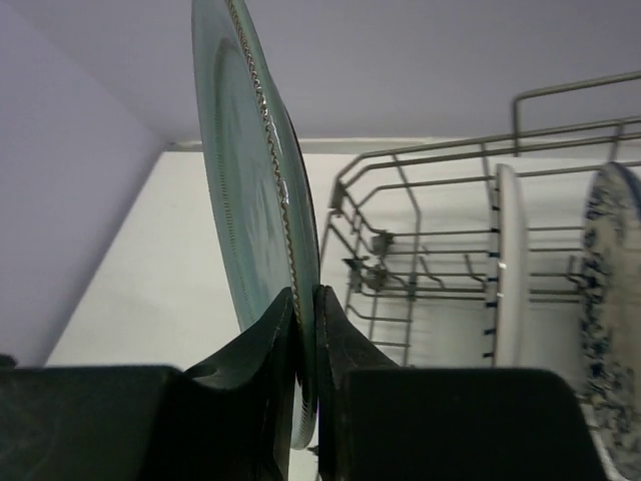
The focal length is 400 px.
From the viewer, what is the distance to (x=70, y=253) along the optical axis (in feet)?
2.548

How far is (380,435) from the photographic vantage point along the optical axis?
0.108 ft

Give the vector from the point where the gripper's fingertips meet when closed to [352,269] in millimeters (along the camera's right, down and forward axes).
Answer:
(37, 8, 278)

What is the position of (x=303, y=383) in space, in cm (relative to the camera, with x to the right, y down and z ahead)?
(-0.6, 4.2, 12.0)

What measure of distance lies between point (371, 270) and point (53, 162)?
0.640m

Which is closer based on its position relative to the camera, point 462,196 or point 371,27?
point 371,27

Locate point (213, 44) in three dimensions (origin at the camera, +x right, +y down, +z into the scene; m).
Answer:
(-0.057, -0.103, 0.204)

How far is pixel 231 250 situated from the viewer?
0.838 ft

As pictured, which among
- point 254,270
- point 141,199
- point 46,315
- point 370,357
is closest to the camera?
point 370,357

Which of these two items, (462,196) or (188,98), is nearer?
(462,196)

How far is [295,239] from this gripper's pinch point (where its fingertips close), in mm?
40

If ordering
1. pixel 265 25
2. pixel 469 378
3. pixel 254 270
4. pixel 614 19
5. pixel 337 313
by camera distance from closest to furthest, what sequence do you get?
pixel 469 378, pixel 337 313, pixel 254 270, pixel 614 19, pixel 265 25

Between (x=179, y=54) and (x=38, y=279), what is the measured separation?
489 millimetres

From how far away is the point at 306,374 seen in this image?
119mm

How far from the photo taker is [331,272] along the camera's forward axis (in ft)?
1.833

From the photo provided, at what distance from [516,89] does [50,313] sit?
0.874 meters

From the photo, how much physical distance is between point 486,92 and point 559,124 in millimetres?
102

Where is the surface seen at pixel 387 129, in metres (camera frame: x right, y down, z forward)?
(0.103, -0.180, 0.628)

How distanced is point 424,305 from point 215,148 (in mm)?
331

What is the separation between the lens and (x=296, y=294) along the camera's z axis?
11.6cm

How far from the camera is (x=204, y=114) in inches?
9.49

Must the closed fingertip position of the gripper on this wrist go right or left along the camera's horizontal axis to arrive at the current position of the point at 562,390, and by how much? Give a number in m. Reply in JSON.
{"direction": "right", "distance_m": 0.026}

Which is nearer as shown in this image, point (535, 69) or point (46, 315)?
point (535, 69)

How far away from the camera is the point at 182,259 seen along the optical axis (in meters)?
0.700

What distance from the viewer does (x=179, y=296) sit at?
2.170 feet

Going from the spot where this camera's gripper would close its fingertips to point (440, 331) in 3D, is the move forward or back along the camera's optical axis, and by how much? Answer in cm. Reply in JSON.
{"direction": "forward", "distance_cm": 30.8}

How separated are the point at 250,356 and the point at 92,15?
2.398ft
